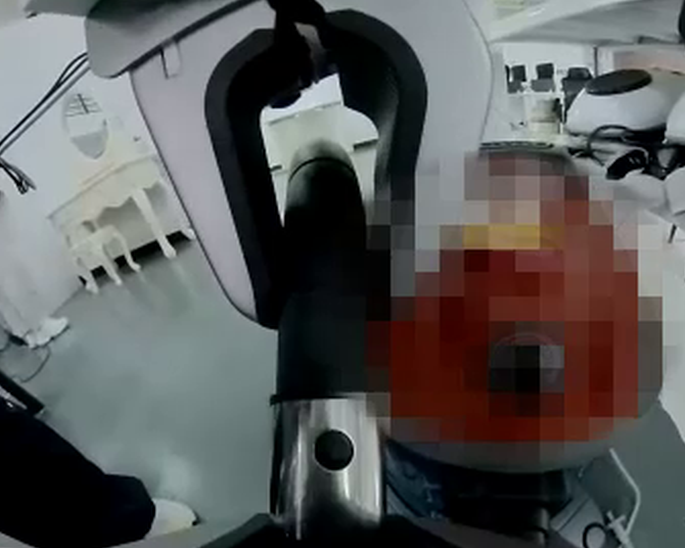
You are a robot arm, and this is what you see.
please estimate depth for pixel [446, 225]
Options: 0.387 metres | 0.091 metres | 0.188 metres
0.091 metres

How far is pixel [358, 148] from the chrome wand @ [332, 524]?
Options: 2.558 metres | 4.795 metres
4.795 metres

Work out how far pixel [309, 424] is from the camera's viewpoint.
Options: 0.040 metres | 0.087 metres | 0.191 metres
0.087 metres

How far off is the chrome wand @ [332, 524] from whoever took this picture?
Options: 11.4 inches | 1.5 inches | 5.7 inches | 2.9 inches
2.9 inches

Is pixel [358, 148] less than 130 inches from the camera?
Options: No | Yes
No

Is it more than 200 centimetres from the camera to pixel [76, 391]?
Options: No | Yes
No

